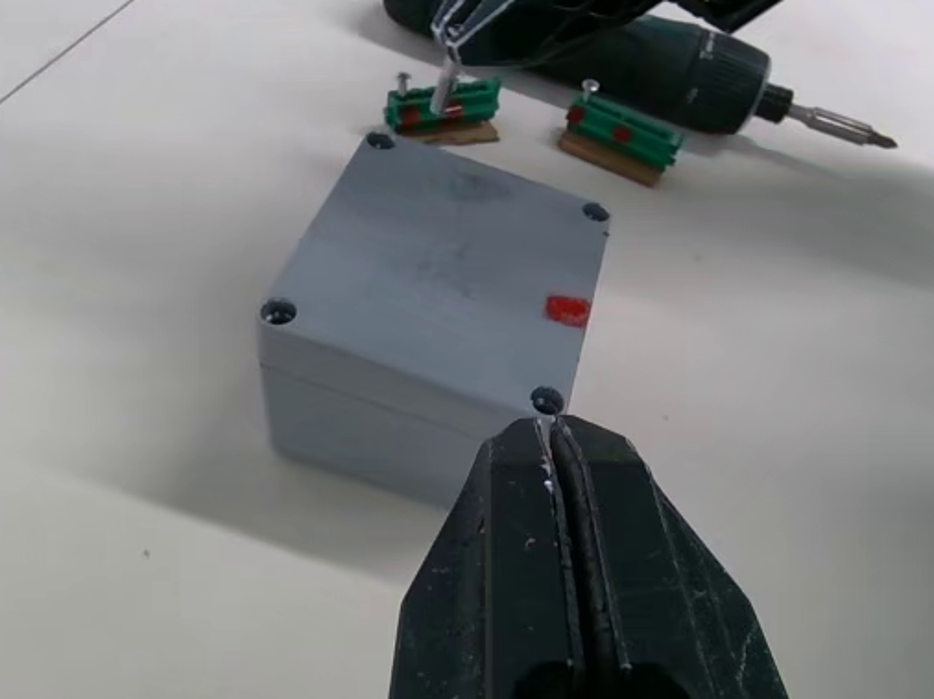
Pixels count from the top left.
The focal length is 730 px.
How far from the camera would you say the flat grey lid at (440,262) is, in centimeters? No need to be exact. Roughly 17 centimeters from the viewpoint.
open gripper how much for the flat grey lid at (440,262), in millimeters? Around 66 millimeters across.
